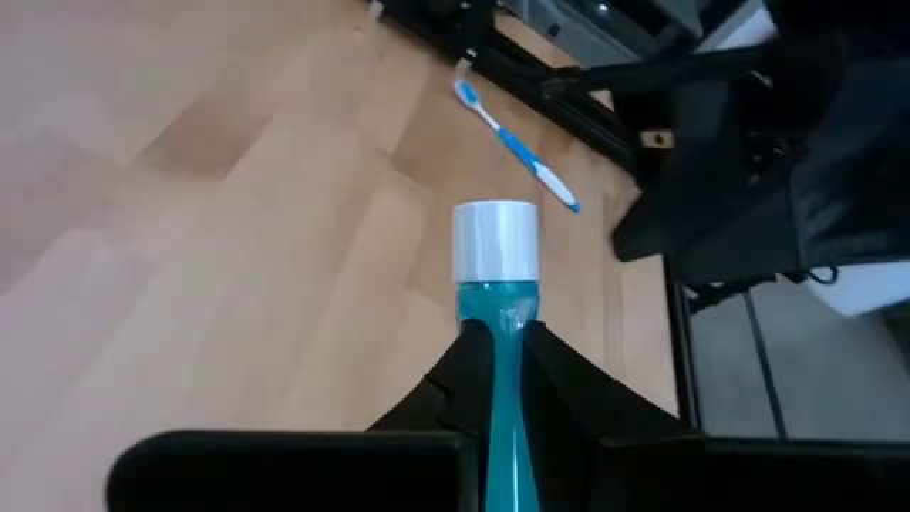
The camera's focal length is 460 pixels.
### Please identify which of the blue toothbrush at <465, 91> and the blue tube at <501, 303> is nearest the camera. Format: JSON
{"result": "blue tube"}

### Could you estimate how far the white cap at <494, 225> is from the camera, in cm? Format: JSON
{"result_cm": 10.9}

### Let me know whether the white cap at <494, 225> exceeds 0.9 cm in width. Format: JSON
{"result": true}

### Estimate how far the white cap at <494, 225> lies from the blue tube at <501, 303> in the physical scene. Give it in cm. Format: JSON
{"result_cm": 1.9}

